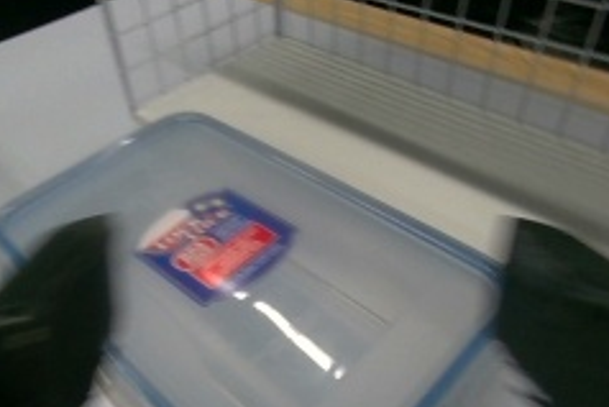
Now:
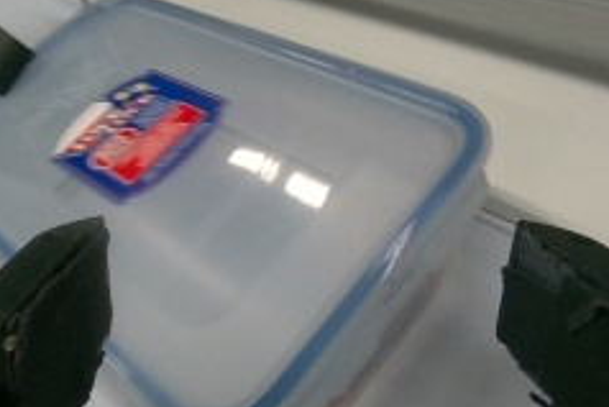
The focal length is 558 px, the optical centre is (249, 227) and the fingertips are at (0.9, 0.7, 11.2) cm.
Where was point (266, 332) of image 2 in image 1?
out of view
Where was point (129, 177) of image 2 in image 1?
[210, 282]
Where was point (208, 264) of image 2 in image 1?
[283, 380]
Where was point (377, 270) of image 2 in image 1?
out of view
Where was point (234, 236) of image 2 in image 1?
[302, 356]
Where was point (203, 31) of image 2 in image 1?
[268, 159]
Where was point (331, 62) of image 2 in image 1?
[386, 211]
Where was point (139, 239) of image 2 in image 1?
[222, 340]
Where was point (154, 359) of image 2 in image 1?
out of view
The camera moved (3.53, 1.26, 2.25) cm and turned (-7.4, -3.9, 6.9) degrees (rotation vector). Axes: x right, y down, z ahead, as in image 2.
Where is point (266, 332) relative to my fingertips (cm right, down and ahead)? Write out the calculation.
Match in image 1: out of view, so can't triangulate
Depth: about 13.3 cm
Right of the camera = (x - centre x) * depth / focal length = (266 - 249) * 13.3 / 558 = 0.4 cm
Down from the camera = (y - centre y) * depth / focal length = (332 - 227) * 13.3 / 558 = 2.5 cm
Offset = (right, down, depth) - fingertips = (0.4, 2.5, 13.3) - (0.9, 0.7, 11.2) = (-0.5, 1.8, 2.1) cm
Between the fingers? no
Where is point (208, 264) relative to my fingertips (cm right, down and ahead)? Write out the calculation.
Match in image 1: (283, 380)
Lens distortion: small
Corrected for the turn = (283, 380) rotated by (7.4, 3.9, -6.9) degrees = (333, 298)
Parallax in x = 333 - 208 = 125 px
Pixels from centre = 333 - 249 = 84 px
Depth = (focal length * move right - pixels from centre * move ahead) / parallax = (558 * 3.53 - 84 * 2.25) / 125 = (1969.74 - 189) / 125 = 1780.74 / 125 = 14.2 cm
Right of the camera = (x - centre x) * depth / focal length = (208 - 249) * 14.2 / 558 = -1.0 cm
Down from the camera = (y - centre y) * depth / focal length = (264 - 227) * 14.2 / 558 = 0.9 cm
Offset = (right, down, depth) - fingertips = (-1.0, 0.9, 14.2) - (0.9, 0.7, 11.2) = (-1.9, 0.2, 3.0) cm
Between the fingers? no
